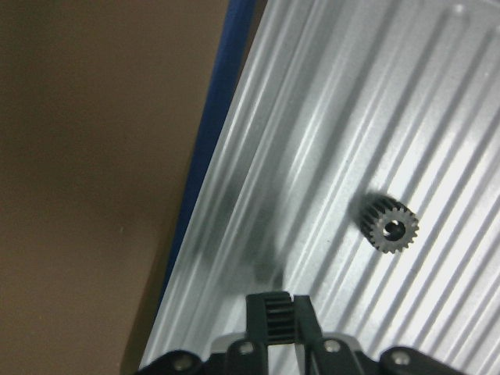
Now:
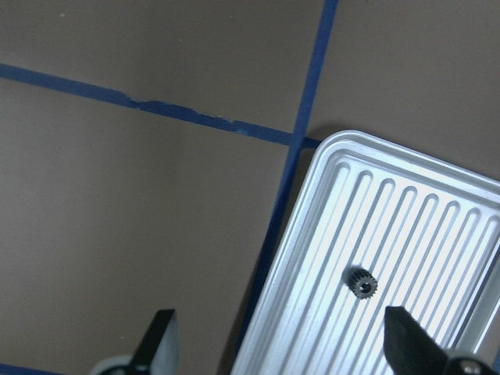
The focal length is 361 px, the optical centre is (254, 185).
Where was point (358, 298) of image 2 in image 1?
[379, 251]
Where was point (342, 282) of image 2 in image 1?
[348, 221]
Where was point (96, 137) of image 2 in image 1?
out of view
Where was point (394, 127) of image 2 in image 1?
out of view
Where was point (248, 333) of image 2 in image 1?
[171, 306]
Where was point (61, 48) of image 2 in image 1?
out of view
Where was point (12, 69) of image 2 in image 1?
out of view
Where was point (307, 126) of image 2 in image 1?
out of view
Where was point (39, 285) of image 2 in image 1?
out of view
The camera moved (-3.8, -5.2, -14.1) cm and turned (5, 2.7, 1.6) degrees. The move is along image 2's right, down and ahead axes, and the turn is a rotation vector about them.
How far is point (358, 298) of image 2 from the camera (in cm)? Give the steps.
Same point in image 1: (379, 251)
Lens distortion: small
With the camera's turn undone = (379, 251) rotated by (-5, -2.7, -1.6) degrees = (365, 280)
Disparity in y = 280 − 298 = -18 px
Pixels from centre = 280 − 185 = 95 px
Depth = (focal length × move down − pixels from centre × move ahead) ÷ disparity = (361 × (-5.2) − 95 × (-14.1)) ÷ (-18) = (-1877.2 − (-1339.5)) ÷ (-18) = -537.7 ÷ (-18) = 29.9 cm
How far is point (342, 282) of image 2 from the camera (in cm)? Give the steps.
Same point in image 1: (348, 221)
Lens distortion: small
With the camera's turn undone = (348, 221) rotated by (-5, -2.7, -1.6) degrees = (332, 250)
Disparity in y = 250 − 282 = -32 px
Pixels from centre = 250 − 185 = 65 px
Depth = (focal length × move down − pixels from centre × move ahead) ÷ disparity = (361 × (-5.2) − 65 × (-14.1)) ÷ (-32) = (-1877.2 − (-916.5)) ÷ (-32) = -960.7 ÷ (-32) = 30.0 cm
